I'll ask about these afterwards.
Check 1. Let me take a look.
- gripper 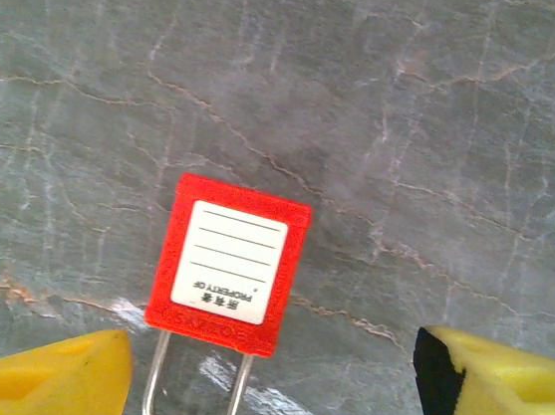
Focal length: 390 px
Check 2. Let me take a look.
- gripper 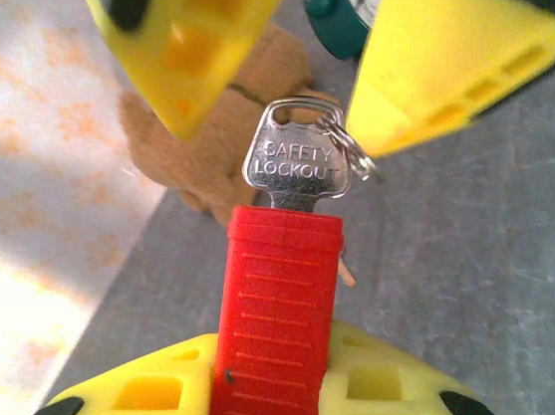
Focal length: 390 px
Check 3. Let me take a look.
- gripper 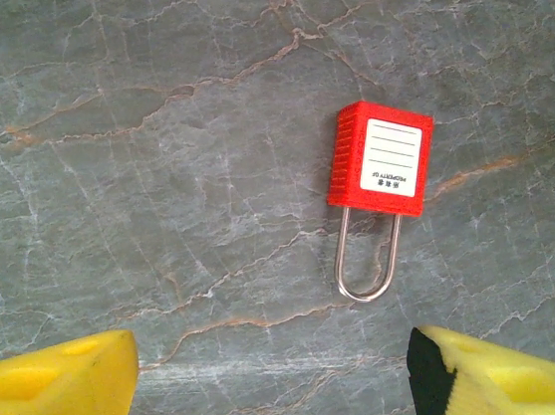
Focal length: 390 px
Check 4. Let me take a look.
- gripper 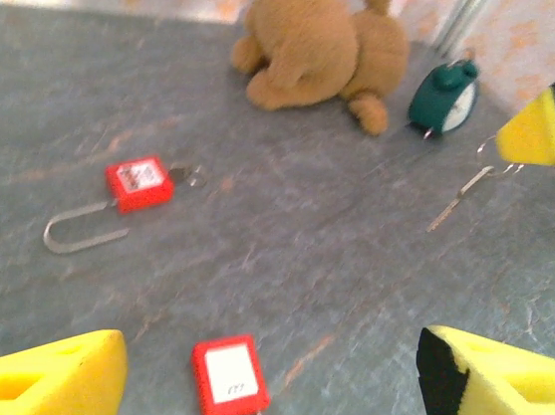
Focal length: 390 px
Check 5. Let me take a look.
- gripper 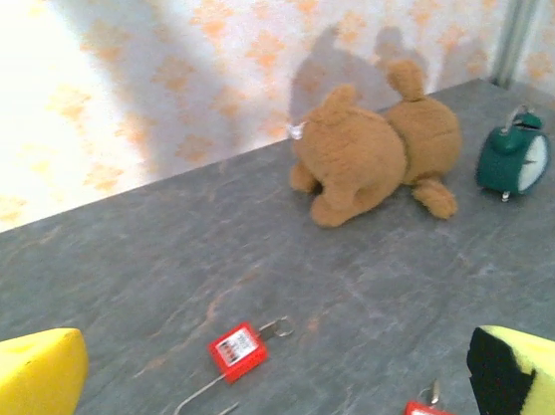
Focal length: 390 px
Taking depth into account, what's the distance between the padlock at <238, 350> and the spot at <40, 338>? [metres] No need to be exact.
Approximately 0.31m.
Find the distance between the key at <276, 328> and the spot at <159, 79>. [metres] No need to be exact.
approx 0.37m
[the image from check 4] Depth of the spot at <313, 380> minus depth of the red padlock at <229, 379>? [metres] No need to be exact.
0.04m more distance.
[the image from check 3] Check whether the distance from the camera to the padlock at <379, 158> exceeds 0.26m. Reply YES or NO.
NO
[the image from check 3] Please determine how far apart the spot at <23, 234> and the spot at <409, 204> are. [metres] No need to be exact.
About 0.16m apart.
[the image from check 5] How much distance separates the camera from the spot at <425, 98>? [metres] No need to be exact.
0.54m from the camera.
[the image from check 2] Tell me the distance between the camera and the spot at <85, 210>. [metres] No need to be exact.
That's 0.54m.
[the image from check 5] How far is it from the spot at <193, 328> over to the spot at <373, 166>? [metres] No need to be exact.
Roughly 0.27m.
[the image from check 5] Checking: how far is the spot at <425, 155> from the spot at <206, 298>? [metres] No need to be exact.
Around 0.33m.
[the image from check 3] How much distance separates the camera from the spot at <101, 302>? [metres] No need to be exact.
Approximately 0.16m.
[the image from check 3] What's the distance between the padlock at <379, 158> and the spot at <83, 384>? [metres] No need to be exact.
Roughly 0.14m.
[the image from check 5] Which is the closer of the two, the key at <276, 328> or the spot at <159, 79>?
The closer one is the key at <276, 328>.
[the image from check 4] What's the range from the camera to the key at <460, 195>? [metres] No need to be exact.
Estimated at 0.46m.
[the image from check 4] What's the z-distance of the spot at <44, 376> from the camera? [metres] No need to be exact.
Somewhere near 0.07m.
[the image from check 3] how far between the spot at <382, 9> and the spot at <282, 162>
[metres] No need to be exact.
Around 0.09m, point to point.
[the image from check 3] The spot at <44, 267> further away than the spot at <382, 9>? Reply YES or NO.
NO
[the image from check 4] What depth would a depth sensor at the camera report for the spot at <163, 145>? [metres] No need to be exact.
0.38m.
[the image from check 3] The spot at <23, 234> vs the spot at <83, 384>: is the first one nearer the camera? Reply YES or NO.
NO
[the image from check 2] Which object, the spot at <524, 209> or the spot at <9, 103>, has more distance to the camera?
The spot at <9, 103> is more distant.
